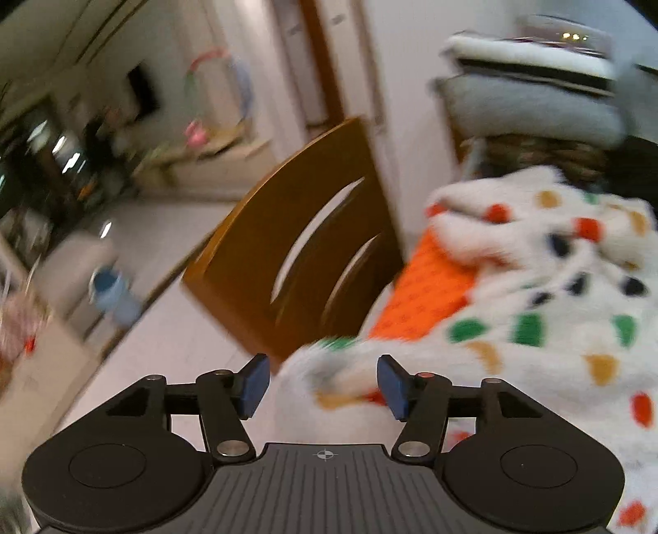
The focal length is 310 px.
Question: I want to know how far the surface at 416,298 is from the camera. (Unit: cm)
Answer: 32.2

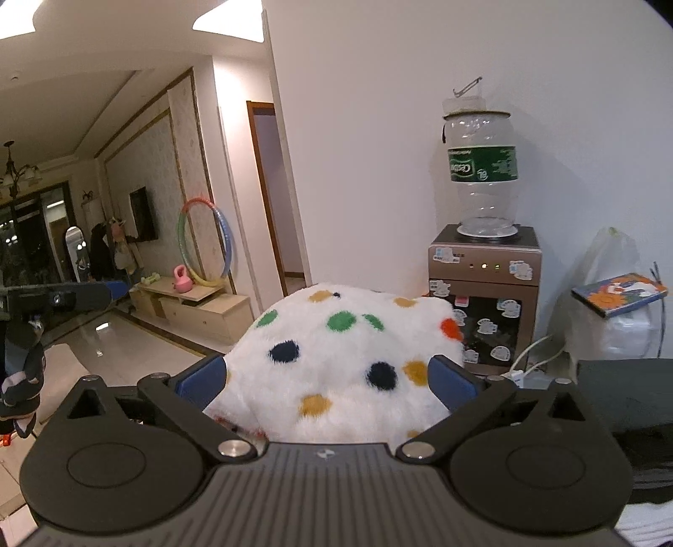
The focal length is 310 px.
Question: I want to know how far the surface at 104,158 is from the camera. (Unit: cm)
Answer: 370.0

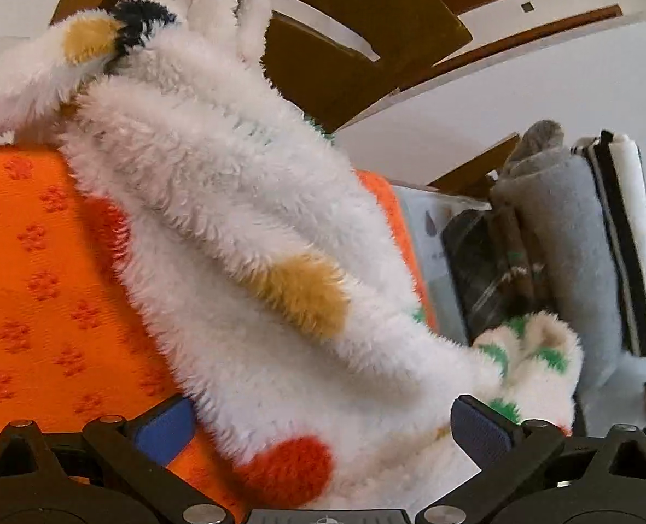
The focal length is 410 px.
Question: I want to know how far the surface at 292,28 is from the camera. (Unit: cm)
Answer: 33.5

